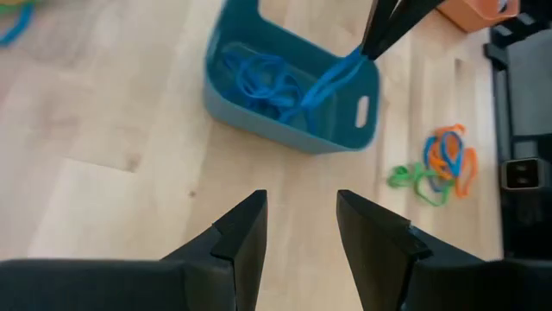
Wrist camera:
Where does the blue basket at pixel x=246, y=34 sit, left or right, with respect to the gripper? Left
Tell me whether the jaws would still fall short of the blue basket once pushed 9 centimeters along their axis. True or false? True
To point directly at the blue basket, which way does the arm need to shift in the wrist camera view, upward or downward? Up
